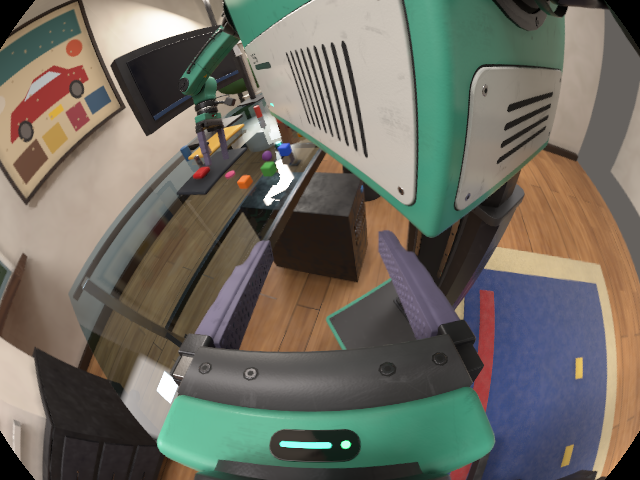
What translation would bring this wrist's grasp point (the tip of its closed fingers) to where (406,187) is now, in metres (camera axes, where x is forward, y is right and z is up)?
(-0.090, 0.029, 0.024)

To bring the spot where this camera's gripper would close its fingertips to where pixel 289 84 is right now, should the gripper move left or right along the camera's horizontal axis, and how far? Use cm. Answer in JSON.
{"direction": "left", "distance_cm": 2.4}

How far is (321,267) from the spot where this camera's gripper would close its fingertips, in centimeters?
99.8

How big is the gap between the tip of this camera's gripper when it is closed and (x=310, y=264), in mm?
1011

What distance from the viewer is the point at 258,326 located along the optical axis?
3.716 feet

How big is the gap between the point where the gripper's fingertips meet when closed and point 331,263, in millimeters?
930

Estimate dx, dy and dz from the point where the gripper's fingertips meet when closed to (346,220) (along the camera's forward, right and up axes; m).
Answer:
(0.637, 0.092, 0.075)

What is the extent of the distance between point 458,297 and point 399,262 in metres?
0.426

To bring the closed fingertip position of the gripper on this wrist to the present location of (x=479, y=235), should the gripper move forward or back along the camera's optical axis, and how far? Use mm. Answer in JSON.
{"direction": "forward", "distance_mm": 102}

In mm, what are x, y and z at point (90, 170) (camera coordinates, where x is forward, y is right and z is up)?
(1118, -1946, 589)

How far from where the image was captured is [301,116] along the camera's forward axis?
14.3cm

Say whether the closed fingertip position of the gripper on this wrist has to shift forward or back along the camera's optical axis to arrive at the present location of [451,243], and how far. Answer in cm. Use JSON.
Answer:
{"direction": "forward", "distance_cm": 16.6}

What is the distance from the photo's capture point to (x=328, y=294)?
117.9 cm

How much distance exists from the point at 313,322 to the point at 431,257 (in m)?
0.814

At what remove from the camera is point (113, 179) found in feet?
4.465

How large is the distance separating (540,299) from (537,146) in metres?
1.365

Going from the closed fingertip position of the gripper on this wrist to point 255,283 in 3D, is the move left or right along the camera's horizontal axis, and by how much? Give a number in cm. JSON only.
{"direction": "left", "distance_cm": 4.1}

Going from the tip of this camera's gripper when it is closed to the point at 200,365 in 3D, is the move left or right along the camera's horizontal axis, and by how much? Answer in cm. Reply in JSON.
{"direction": "left", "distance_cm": 4.0}

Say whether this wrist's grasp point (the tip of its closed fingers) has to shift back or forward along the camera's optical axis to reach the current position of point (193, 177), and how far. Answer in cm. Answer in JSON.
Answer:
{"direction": "forward", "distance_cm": 44.5}

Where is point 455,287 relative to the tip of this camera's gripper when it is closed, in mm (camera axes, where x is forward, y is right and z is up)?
(229, 276, -94)
